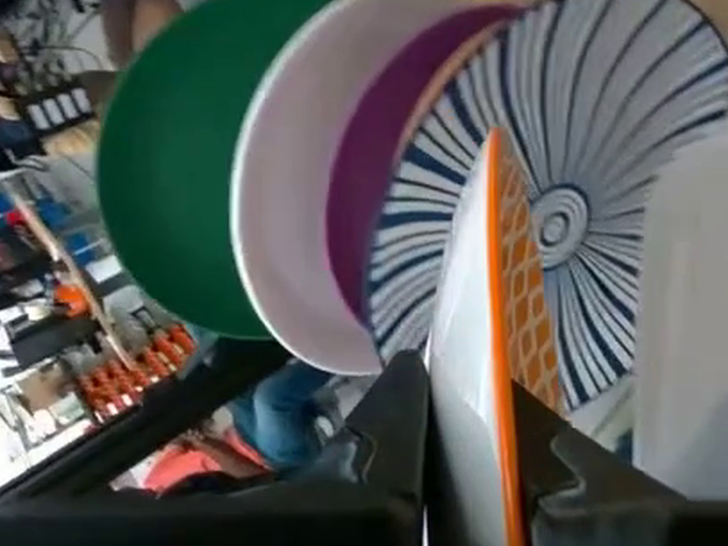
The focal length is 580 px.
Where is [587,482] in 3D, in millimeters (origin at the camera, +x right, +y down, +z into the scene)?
(23, 22, 60)

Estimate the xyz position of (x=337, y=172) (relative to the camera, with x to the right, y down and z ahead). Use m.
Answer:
(-0.012, -0.048, 0.280)

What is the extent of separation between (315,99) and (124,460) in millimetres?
328

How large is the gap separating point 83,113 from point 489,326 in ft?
6.35

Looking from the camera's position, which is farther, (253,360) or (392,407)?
(253,360)

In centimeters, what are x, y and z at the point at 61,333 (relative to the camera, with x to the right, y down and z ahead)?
(-155.5, 31.3, 306.1)

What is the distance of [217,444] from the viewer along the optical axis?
7.139 feet

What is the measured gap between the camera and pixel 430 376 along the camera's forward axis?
0.09m

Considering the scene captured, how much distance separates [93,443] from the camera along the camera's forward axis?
0.45 meters

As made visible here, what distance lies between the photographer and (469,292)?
85mm

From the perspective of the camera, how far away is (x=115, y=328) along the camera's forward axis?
314.7cm

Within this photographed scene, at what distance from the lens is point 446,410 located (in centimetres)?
8.2

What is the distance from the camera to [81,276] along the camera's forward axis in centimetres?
307.5

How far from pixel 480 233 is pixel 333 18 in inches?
8.26

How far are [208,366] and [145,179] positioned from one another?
17.4 centimetres

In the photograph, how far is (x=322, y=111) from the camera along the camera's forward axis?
0.28 m

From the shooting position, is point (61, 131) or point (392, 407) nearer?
point (392, 407)

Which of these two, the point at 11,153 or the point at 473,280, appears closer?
the point at 473,280

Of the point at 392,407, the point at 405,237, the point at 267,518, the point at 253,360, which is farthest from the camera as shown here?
the point at 253,360

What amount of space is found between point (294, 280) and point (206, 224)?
0.366 feet

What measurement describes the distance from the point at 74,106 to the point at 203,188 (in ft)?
5.27

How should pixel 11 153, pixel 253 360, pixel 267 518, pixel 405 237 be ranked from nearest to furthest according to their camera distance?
pixel 267 518
pixel 405 237
pixel 253 360
pixel 11 153

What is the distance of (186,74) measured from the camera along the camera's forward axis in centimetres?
35.2
